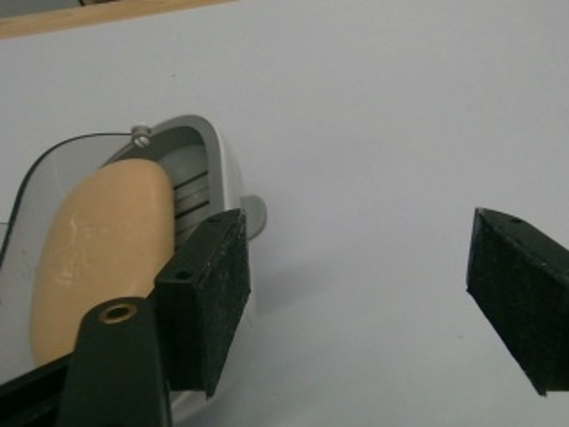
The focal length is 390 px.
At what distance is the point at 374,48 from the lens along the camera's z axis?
303 mm

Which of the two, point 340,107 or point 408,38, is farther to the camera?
point 408,38

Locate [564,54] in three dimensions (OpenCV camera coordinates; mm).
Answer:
(231, -132, 297)

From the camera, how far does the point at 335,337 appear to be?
175mm

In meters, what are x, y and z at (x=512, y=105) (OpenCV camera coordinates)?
(0.164, -0.077, 0.262)

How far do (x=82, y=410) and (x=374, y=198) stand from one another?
188 mm

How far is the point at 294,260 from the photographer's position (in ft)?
0.648

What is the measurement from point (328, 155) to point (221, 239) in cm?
16.5

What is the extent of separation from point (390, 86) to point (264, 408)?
0.742ft

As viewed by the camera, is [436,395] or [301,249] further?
[301,249]

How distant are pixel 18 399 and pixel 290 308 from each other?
0.422 ft

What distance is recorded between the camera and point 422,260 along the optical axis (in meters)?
0.195

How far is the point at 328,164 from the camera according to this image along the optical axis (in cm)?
23.4

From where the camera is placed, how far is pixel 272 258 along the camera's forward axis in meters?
0.199

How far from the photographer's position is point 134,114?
0.263m

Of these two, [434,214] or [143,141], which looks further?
[434,214]

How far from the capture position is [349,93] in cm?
27.2

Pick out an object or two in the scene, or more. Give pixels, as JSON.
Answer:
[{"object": "dish", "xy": [208, 175]}]
